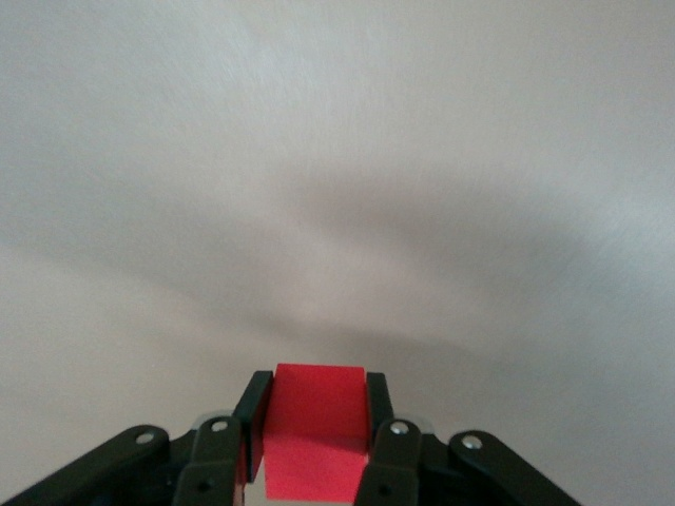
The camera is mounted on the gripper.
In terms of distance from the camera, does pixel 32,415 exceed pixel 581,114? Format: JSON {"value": true}
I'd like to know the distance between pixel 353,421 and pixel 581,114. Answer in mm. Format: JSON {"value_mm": 169}
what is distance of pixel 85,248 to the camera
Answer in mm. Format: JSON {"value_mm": 229}
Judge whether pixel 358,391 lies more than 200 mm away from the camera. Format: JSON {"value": false}
